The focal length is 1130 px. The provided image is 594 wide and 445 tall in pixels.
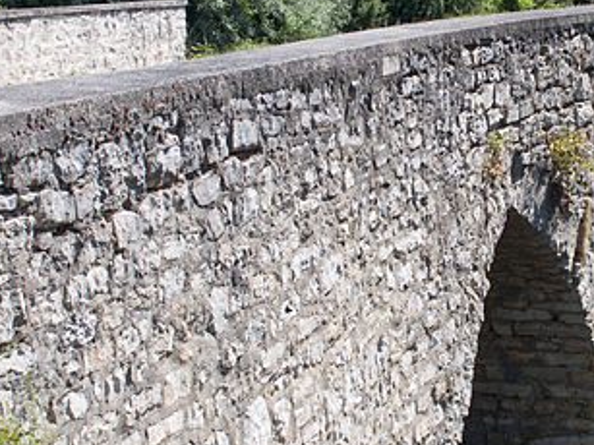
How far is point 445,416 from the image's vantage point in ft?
21.7

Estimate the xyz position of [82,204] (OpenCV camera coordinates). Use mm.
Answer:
(-683, -60, 3745)

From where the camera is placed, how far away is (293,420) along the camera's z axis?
5025mm

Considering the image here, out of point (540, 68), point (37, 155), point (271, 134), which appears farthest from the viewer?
point (540, 68)

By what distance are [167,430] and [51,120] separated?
128 cm

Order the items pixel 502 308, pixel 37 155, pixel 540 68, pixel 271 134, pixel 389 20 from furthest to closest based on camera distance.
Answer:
pixel 389 20 → pixel 502 308 → pixel 540 68 → pixel 271 134 → pixel 37 155

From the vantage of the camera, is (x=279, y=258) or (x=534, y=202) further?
(x=534, y=202)

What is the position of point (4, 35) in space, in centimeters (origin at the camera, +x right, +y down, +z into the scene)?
(-313, -203, 1266)

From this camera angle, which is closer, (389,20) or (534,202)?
(534,202)

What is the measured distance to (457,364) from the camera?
22.0 ft

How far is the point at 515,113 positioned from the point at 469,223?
3.03 ft

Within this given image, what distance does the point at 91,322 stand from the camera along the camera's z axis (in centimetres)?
384

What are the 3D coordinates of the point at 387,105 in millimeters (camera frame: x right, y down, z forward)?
(458, -589, 5640)

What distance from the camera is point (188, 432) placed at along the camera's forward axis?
433cm

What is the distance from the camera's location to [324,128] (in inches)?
201

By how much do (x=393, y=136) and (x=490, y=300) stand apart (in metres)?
3.61

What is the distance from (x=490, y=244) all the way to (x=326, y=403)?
6.98 feet

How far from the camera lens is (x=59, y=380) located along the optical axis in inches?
146

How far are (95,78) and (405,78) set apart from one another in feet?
6.42

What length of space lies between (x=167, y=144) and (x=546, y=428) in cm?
609

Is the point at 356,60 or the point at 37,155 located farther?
the point at 356,60

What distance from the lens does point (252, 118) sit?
15.0ft

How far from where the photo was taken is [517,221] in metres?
7.54
